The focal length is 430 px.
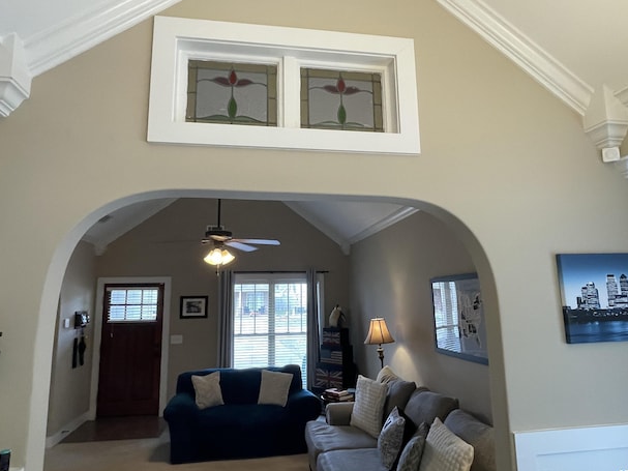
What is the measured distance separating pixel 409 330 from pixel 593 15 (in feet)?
11.5

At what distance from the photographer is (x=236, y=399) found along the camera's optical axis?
5.35 m

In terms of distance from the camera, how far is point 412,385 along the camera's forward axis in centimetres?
409

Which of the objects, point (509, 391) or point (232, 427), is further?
point (232, 427)

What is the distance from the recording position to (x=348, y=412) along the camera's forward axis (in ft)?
14.9

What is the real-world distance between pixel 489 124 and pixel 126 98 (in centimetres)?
181

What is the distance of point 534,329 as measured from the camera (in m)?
2.11

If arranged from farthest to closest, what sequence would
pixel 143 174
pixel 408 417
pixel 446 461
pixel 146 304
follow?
1. pixel 146 304
2. pixel 408 417
3. pixel 446 461
4. pixel 143 174

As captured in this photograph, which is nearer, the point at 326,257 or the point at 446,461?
the point at 446,461

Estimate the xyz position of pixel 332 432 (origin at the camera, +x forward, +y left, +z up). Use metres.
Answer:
(4.20, -0.18, -1.91)

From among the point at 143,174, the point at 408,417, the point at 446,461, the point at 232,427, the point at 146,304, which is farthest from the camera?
the point at 146,304

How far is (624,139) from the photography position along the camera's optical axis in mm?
2281

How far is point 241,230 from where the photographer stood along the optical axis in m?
7.21

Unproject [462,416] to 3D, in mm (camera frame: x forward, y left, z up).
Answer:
(3202, -1102, -1340)

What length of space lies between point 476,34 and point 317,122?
3.43ft

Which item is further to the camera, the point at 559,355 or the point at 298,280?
the point at 298,280

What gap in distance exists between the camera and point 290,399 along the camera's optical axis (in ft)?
16.9

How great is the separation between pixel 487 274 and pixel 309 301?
16.5ft

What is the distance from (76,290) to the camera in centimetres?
596

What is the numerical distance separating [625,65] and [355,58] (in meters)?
1.33

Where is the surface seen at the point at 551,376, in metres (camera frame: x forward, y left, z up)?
(2.09, -1.15, -0.68)

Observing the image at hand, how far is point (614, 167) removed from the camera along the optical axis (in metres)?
2.34

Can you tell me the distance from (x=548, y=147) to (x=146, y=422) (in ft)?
20.4
